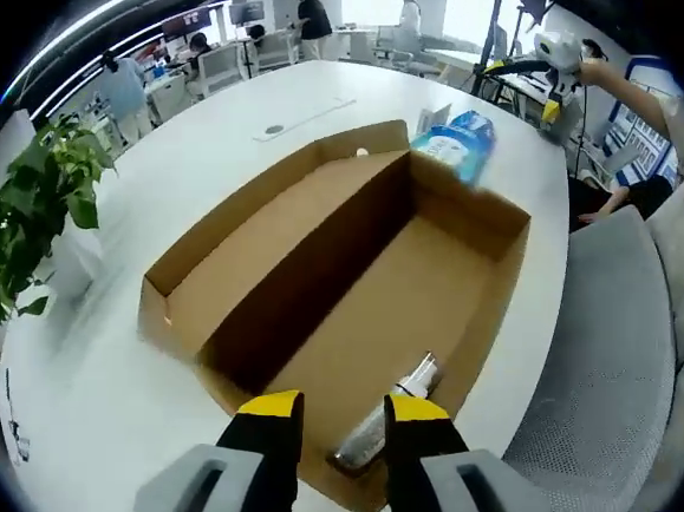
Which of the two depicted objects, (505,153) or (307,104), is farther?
(307,104)

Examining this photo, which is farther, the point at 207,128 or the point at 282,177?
the point at 207,128

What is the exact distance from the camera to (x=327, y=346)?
22.3cm

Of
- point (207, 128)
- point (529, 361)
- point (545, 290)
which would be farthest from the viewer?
point (207, 128)

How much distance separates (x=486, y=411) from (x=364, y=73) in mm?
1009

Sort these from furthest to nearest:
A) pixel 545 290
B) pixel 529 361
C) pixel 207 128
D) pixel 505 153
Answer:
pixel 207 128
pixel 505 153
pixel 545 290
pixel 529 361

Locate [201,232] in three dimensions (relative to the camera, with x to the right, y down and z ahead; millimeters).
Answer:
(-165, -30, 260)

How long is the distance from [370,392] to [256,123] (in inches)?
22.78

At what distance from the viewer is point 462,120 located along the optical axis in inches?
15.64

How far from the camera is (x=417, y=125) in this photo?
431mm

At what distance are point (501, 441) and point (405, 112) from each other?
0.640 meters

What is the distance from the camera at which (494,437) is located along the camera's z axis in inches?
6.34

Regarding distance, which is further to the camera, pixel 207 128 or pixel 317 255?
pixel 207 128

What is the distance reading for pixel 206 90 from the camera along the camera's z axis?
1.775 m

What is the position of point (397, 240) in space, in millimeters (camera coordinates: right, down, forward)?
(66, -19, 292)

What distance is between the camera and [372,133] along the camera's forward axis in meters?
0.281

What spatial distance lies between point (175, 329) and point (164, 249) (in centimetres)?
19.4

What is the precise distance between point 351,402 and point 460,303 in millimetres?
152

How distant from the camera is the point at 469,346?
7.09 inches

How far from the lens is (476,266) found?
27.0 centimetres

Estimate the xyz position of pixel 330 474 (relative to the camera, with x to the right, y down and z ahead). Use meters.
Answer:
(-0.009, 0.149, 0.121)

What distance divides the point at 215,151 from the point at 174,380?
0.437 m

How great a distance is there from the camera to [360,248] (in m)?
0.265
